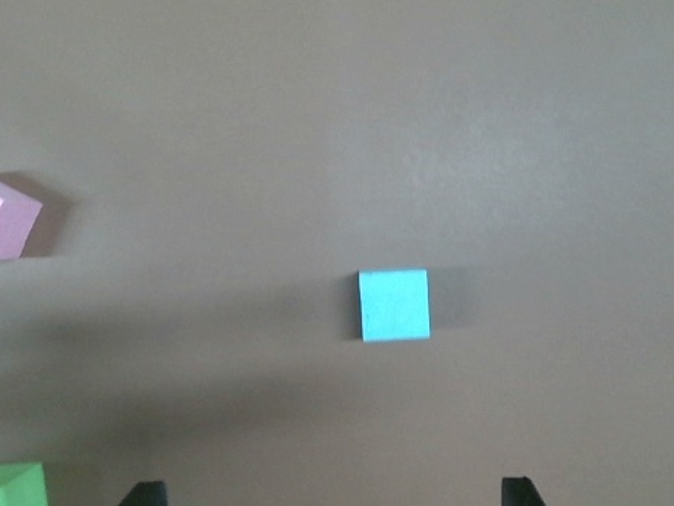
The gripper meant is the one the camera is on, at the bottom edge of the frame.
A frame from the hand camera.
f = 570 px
Q1. to get to the light blue cube at pixel <394, 295>, which way does the gripper go and how far on each axis
Tell me briefly.
A1. Roughly 1.3 inches right, 0.3 inches up and 13.0 inches forward.

